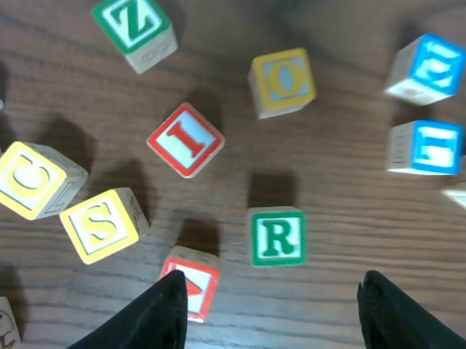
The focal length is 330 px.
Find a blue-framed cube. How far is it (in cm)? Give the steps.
Pixel: (424, 81)
Edges: (397, 59), (460, 82)
Size in the image = sqrt((460 - 397)^2 + (82 - 59)^2) = 67 px
Real size: about 4.1 cm
Distance = focal length * real size / size in the image = 330 * 4.1 / 67 = 20.2 cm
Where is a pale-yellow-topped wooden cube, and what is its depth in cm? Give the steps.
Pixel: (104, 222)
Edges: (92, 197), (118, 250)
Size in the image = sqrt((118 - 92)^2 + (250 - 197)^2) = 59 px
Real size: about 2.9 cm
Distance = focal length * real size / size in the image = 330 * 2.9 / 59 = 16.2 cm
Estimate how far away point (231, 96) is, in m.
0.205
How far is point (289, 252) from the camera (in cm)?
17.9
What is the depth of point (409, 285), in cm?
22.3
